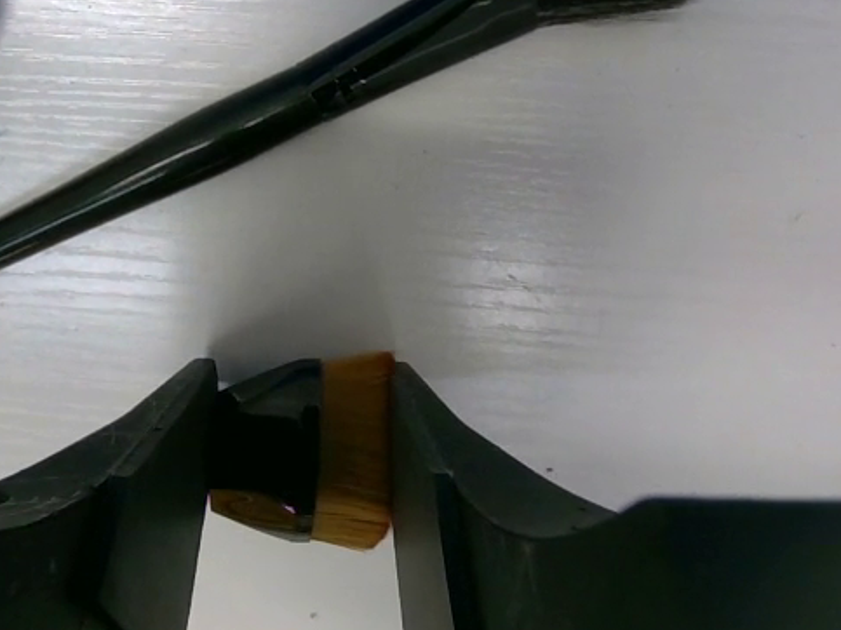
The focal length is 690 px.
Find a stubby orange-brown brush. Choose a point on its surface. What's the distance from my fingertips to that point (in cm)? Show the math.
Where the fingertips would meet: pixel (300, 377), depth ≈ 14.9 cm
Stubby orange-brown brush: pixel (338, 477), depth ≈ 13.2 cm
Forward = object depth − fingertip depth = 13.2 − 14.9 = -1.7 cm
Right of the fingertips ≈ 0.8 cm
Down from the fingertips ≈ 1.7 cm
Total distance = √(forward² + right² + down²) = √((-1.7)² + 0.8² + 1.7²) = 2.5 cm
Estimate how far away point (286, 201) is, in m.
0.135
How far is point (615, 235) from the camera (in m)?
0.140
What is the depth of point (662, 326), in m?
0.149
